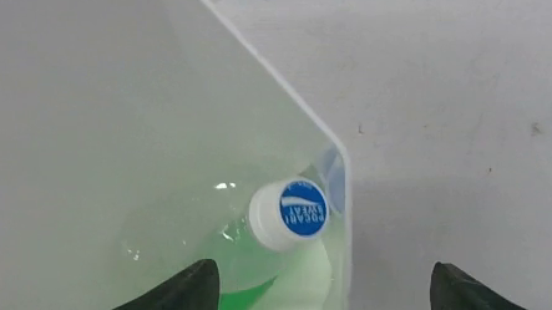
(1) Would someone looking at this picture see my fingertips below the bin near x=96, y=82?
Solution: Yes.
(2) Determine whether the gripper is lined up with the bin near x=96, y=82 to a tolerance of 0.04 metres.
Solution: No.
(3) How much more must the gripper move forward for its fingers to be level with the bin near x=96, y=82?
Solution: Approx. 91 millimetres.
